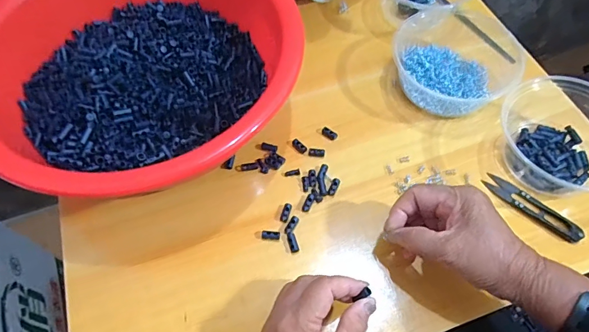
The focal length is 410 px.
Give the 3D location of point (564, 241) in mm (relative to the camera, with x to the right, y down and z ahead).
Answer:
(268, 75, 408)

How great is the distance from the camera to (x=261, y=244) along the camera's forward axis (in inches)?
16.30

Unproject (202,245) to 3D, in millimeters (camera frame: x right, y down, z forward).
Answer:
(-93, 80, 416)

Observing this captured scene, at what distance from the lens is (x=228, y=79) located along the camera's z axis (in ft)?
1.548

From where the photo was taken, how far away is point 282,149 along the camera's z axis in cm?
46.8

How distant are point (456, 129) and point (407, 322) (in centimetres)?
22.6

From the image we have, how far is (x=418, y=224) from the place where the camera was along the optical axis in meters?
0.363

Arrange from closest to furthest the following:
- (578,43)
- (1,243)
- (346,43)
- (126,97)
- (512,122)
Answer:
(126,97) → (512,122) → (346,43) → (1,243) → (578,43)

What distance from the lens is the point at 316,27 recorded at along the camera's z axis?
56.7 cm

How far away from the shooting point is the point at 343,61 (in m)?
0.540

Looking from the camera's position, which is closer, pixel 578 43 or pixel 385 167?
pixel 385 167

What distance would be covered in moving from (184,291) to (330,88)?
0.956 feet

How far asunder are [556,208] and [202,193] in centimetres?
36.9

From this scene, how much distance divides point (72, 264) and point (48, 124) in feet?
0.468

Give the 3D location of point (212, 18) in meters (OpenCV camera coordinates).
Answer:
(-0.102, -0.183, 0.513)

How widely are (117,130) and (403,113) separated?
1.053 feet

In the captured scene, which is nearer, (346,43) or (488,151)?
(488,151)

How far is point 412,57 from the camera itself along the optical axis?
1.661 ft

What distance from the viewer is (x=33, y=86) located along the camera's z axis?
1.481ft

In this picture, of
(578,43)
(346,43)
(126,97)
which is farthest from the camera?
(578,43)

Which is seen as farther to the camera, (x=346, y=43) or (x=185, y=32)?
(x=346, y=43)

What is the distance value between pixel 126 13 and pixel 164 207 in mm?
261

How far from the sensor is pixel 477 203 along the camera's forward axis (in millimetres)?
337
